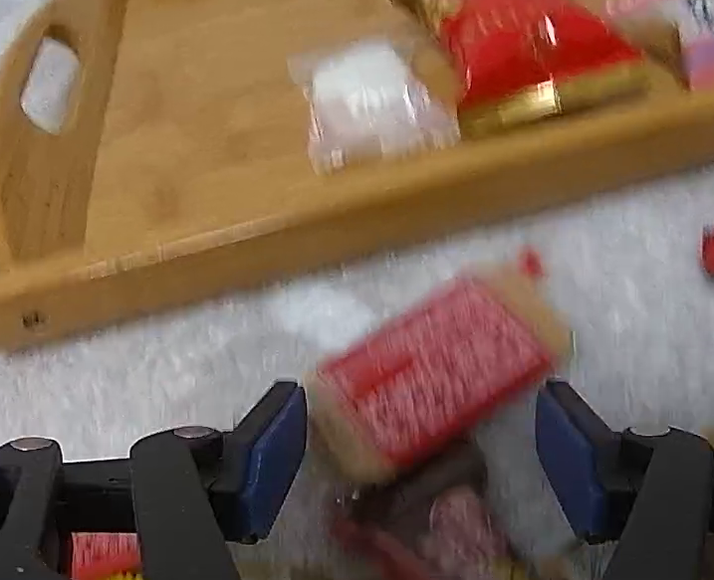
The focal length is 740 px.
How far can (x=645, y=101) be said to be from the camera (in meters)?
0.219

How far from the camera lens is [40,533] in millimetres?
77

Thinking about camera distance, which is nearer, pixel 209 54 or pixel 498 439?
pixel 498 439

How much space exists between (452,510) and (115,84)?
23.6cm

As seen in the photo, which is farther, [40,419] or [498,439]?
[40,419]

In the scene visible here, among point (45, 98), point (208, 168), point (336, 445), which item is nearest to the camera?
point (336, 445)

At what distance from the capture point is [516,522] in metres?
0.157

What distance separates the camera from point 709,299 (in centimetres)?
18.5

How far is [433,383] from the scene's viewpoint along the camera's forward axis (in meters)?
0.169

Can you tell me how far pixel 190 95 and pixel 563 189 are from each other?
0.154 meters

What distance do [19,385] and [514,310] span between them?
0.482ft

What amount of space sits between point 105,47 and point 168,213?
0.137 m

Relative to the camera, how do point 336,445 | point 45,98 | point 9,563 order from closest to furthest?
1. point 9,563
2. point 336,445
3. point 45,98

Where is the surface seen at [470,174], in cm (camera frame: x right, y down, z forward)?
(3.0, -3.0, 19.4)

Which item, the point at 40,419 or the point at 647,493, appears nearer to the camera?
the point at 647,493

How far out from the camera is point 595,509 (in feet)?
0.324

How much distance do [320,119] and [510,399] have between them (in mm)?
106

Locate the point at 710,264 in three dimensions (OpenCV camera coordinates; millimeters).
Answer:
(94, -6, 183)

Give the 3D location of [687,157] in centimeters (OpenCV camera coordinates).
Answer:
(10.0, -3.9, 20.7)

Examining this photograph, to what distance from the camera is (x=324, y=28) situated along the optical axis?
0.300 m

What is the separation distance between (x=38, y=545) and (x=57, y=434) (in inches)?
5.14

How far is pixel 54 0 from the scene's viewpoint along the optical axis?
314mm

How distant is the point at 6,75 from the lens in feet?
0.844
